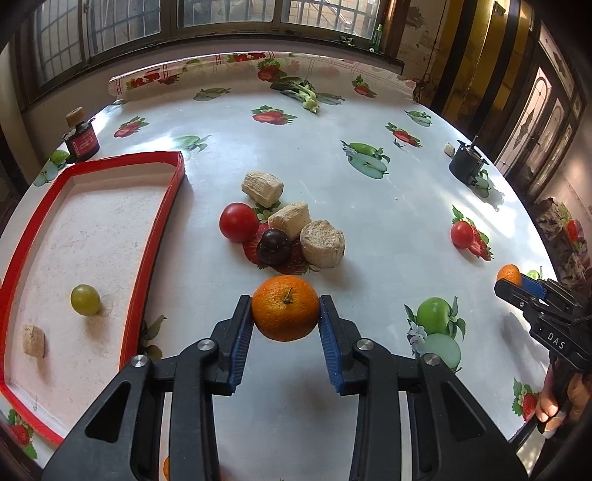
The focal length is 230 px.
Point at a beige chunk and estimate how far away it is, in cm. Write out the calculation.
Position in the image: (291, 218)
Endpoints: (280, 209), (302, 227)
Size in pixels = √((302 - 280)² + (227 - 209)²) = 28 px
Real size ≈ 2.3 cm
Distance = focal length × real size / size in pixels = 230 × 2.3 / 28 = 18.9 cm
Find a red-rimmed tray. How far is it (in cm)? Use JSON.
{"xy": [95, 229], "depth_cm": 17.9}
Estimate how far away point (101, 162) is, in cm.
20.5
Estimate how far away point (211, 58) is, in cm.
36.7
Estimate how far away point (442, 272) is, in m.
0.195
